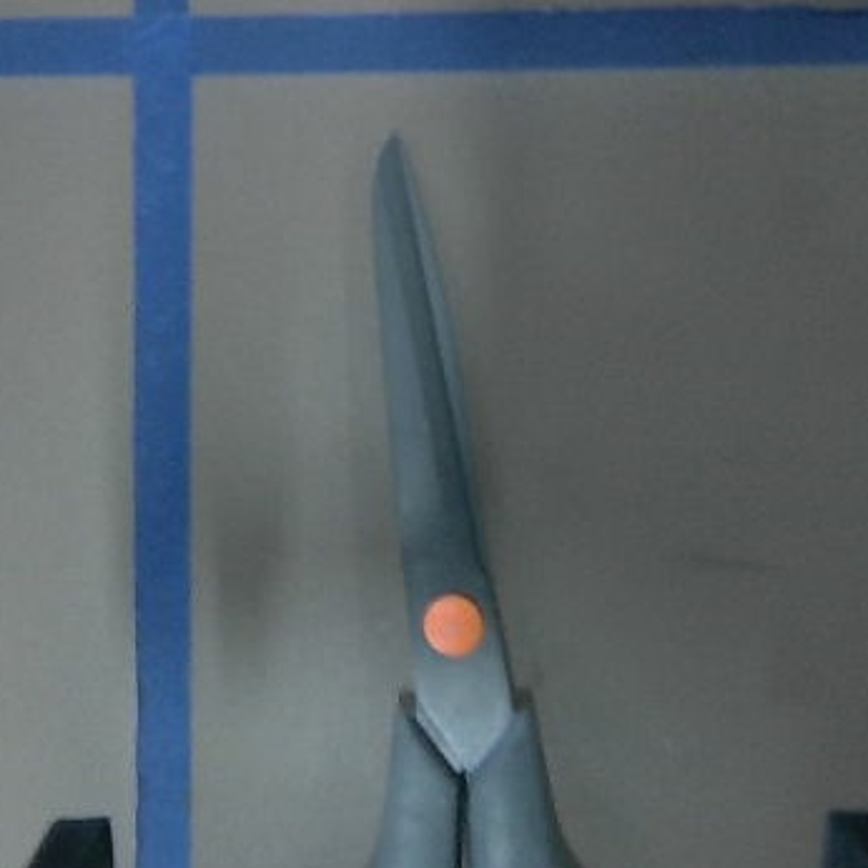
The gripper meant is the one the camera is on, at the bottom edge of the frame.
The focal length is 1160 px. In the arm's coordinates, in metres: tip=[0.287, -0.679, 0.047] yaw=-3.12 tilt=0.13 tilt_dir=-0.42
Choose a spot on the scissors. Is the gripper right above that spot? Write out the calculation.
Scissors: at (445, 651)
Going straight down, the gripper lands at: (469, 758)
Offset right in the picture ≈ -0.004 m
Offset up in the picture ≈ 0.018 m
Picture right, in the arm's axes = (cos(yaw), sin(yaw)) = (cos(-3.12), sin(-3.12)) = (-1.000, -0.022)
Picture up, in the arm's axes = (-sin(yaw), cos(yaw)) = (0.022, -1.000)
Move = offset right × picture right + offset up × picture up = -0.004 × (-1.000, -0.022) + 0.018 × (0.022, -1.000) = (0.004, -0.018) m
New position = tip + move = (0.287, -0.679) + (0.004, -0.018) = (0.291, -0.697) m
Distance to move = √(0.004² + (-0.018)²) = 0.018 m
Lined up (within 0.02 m)? 0.018 < 0.02, so yes
